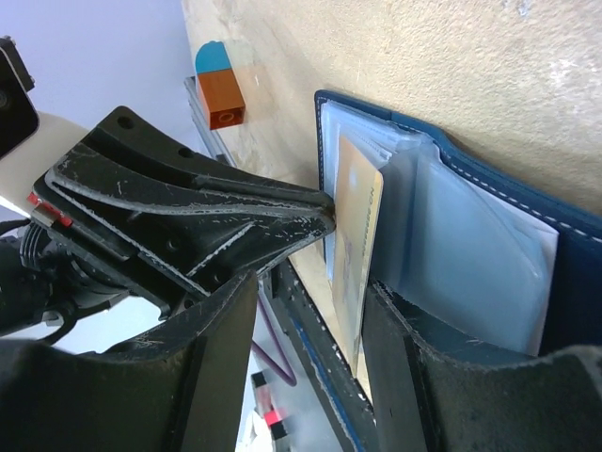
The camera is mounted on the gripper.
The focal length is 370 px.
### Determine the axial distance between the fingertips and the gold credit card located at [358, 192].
The forward offset of the gold credit card located at [358, 192] from the gripper's fingertips along the approach axis is 0.9 cm.

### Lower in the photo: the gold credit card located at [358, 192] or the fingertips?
In the photo, the fingertips appear lower than the gold credit card located at [358, 192].

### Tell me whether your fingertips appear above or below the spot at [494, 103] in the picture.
The fingertips appear below the spot at [494, 103] in the picture.

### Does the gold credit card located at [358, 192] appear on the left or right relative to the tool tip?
To reach the gold credit card located at [358, 192], the hand has to go right.

